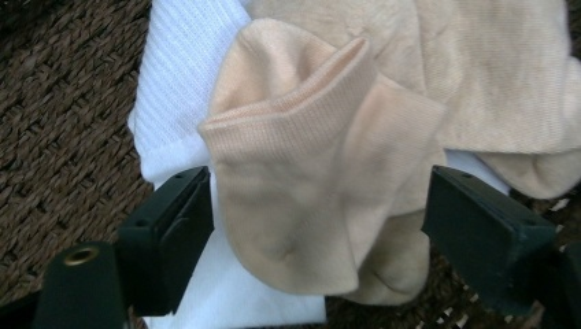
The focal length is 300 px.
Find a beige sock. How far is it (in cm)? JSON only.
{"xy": [317, 154], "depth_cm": 9.8}
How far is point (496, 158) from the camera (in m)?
0.14
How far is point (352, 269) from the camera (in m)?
0.11
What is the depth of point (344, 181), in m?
0.11
